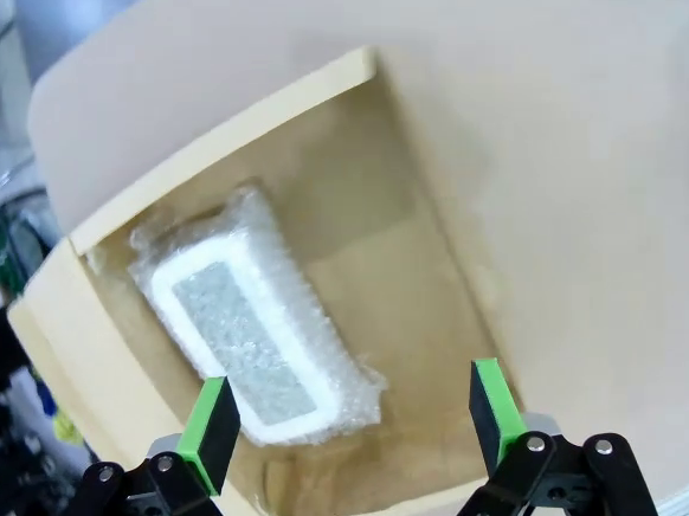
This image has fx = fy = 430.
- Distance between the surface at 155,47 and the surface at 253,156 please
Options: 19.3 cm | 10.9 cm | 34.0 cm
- 10.9 cm
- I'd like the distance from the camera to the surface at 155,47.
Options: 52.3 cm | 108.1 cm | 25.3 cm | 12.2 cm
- 25.3 cm
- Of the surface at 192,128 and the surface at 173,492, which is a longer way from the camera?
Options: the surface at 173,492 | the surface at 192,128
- the surface at 192,128
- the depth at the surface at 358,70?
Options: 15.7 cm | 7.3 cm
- 15.7 cm
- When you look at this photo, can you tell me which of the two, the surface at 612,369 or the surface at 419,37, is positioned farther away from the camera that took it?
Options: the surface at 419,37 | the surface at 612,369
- the surface at 612,369
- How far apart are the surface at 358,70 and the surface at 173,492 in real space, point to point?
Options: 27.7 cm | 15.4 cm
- 15.4 cm
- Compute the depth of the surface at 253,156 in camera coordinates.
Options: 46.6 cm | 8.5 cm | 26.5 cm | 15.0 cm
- 26.5 cm
